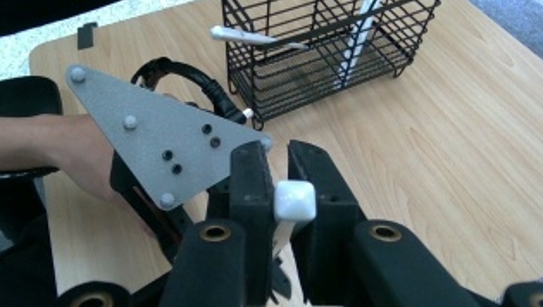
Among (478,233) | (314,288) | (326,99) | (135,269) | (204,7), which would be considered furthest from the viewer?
(204,7)

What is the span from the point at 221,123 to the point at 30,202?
44.5 cm

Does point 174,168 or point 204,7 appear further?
point 204,7

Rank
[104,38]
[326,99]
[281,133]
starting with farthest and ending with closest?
[104,38] → [326,99] → [281,133]

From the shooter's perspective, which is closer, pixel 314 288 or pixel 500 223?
pixel 314 288

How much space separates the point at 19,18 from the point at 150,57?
1.02 m

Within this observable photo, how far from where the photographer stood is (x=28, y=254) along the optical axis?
16.43 inches

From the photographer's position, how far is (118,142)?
165mm

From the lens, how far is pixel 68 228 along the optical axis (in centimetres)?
34.7

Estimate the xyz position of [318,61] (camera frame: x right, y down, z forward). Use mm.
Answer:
(57, -116, 475)

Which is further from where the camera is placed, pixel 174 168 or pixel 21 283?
pixel 21 283

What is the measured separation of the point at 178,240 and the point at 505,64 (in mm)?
464

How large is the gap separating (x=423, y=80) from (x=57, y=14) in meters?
1.26

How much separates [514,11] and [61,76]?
170.1cm

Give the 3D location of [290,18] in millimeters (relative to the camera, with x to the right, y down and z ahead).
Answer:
(25, -189, 525)

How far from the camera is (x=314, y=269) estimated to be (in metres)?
0.08

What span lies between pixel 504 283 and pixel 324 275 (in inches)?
12.74

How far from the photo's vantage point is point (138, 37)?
0.50 m

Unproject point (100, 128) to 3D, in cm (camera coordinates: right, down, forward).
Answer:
(-7.6, -1.1, 16.0)

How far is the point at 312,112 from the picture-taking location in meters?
0.43

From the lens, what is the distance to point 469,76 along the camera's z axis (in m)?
0.47

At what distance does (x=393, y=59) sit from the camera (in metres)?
0.47

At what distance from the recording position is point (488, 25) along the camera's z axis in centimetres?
52.4
